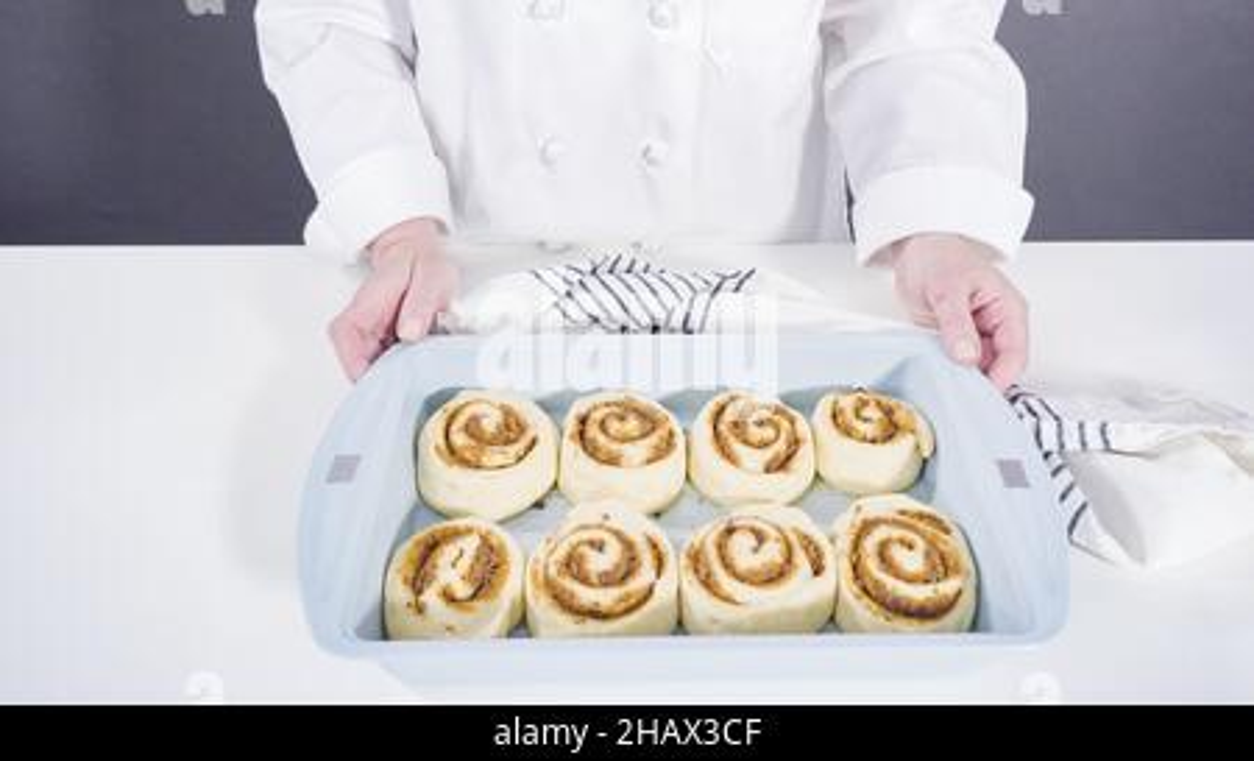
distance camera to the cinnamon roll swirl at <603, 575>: 923 mm.
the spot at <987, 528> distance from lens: 940 mm.
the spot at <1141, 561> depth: 947 mm.
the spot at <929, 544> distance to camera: 938 mm.
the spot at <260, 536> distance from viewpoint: 972 mm.
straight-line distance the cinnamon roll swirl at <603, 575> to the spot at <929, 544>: 172 mm.
